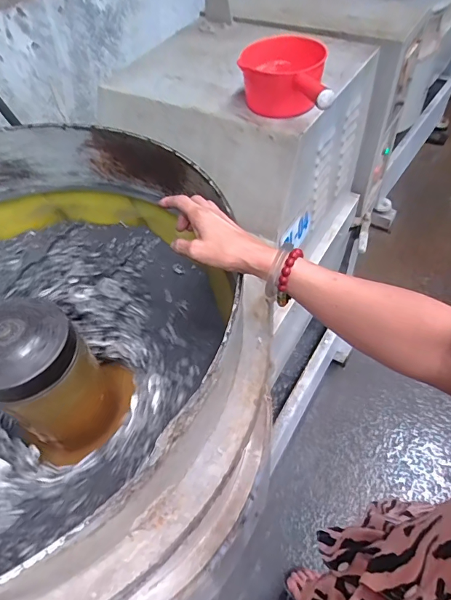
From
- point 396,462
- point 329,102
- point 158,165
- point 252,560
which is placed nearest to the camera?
point 329,102

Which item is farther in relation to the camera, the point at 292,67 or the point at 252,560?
the point at 252,560

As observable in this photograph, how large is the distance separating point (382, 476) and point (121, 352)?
116.3cm

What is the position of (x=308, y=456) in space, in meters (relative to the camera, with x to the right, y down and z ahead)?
(0.320, 0.607, 1.576)

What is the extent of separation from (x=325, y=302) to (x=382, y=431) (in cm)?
140.8

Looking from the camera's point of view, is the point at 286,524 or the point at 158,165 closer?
the point at 158,165

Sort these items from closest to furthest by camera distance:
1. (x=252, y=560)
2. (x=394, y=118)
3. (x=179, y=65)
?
(x=179, y=65)
(x=394, y=118)
(x=252, y=560)

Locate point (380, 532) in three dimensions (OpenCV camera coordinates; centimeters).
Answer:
(16.9, 25.4, 44.5)

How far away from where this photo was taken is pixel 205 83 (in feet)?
2.771

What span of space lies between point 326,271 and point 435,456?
4.742 feet

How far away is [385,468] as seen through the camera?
153.2cm

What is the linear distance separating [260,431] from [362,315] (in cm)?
42.6

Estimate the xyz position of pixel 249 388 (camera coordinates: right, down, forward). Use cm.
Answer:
(3.1, 11.3, 51.5)

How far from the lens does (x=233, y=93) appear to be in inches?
30.78

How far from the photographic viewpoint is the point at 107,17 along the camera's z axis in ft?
5.499

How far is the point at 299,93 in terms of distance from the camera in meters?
0.656

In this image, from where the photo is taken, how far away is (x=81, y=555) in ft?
1.319

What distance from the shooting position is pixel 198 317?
27.39 inches

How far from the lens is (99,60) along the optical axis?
173.7 centimetres

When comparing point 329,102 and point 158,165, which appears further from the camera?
point 158,165

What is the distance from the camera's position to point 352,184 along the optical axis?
3.839ft

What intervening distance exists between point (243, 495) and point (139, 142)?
2.026ft

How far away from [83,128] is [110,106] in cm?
24.6
